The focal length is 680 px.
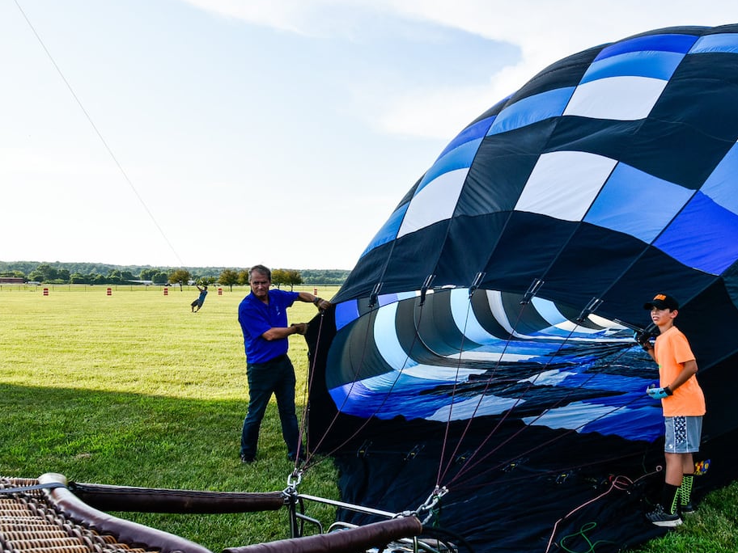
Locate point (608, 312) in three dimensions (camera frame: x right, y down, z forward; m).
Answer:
(1.15, 0.17, 3.16)

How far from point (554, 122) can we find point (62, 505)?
3562mm

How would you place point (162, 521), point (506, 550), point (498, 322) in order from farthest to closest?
point (498, 322), point (162, 521), point (506, 550)

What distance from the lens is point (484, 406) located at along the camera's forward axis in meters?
4.97

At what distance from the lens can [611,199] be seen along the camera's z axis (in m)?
3.53

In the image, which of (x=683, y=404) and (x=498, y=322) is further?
(x=498, y=322)

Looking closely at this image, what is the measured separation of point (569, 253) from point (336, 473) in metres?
1.89

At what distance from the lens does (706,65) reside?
4.04m

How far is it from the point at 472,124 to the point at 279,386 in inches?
91.3

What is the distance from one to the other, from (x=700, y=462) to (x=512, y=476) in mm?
992

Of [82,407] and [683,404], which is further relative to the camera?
[82,407]

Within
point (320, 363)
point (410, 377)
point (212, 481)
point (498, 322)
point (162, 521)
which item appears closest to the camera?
point (162, 521)

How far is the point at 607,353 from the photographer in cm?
550

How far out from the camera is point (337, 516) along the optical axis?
3113mm

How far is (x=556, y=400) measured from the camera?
486cm

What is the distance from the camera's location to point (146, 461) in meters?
4.43

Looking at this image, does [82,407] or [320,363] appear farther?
[82,407]

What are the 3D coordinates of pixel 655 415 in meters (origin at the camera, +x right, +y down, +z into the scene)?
(1.91, 0.93, 4.35)

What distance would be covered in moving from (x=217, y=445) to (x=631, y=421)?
9.27ft

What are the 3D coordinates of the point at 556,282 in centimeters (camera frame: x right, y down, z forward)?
(94, 3, 334)

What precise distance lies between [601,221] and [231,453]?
2.80 meters

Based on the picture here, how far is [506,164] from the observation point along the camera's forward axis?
13.4 feet

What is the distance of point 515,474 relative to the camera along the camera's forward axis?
3.72 m
